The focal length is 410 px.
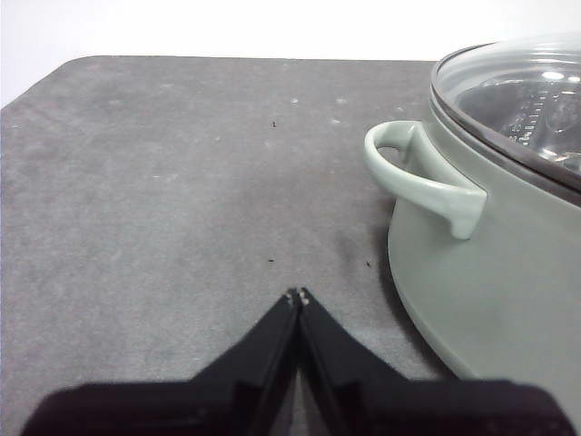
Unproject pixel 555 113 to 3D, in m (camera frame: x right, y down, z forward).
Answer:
(0.179, -0.073, 0.287)

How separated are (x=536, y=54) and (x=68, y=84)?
58.8 centimetres

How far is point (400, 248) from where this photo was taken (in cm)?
24.2

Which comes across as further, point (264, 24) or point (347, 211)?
point (264, 24)

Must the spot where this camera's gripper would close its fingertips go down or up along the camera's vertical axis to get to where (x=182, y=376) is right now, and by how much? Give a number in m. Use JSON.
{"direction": "down", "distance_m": 0.060}

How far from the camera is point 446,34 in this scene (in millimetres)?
716

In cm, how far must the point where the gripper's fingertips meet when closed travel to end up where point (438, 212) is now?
7.7

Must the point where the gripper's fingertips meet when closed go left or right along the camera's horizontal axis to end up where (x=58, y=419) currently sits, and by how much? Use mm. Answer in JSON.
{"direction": "left", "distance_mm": 30}

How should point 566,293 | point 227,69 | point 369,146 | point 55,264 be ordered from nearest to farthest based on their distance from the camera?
point 566,293 < point 369,146 < point 55,264 < point 227,69

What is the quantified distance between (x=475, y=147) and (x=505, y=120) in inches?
5.25

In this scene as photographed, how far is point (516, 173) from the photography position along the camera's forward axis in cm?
15.3

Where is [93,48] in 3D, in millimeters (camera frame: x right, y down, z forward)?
(-347, -290, 706)

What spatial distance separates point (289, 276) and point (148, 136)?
27.3 centimetres

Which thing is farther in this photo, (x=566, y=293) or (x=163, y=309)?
(x=163, y=309)

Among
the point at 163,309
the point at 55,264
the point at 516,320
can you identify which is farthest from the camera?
the point at 55,264

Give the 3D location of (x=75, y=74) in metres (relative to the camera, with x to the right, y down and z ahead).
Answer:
(-0.339, -0.220, 0.634)

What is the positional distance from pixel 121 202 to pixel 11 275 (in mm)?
102

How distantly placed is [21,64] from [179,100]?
366mm

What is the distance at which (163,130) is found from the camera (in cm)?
48.2

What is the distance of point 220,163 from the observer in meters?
0.422

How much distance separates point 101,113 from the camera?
51.4 centimetres

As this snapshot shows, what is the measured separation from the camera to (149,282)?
285 mm

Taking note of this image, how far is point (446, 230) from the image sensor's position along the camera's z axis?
0.616ft

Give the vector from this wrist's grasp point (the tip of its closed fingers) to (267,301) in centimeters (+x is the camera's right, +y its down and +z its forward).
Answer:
(-2.0, 2.8, 14.1)

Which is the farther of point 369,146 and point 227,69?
point 227,69

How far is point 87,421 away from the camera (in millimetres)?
52

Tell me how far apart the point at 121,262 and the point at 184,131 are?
22.5 centimetres
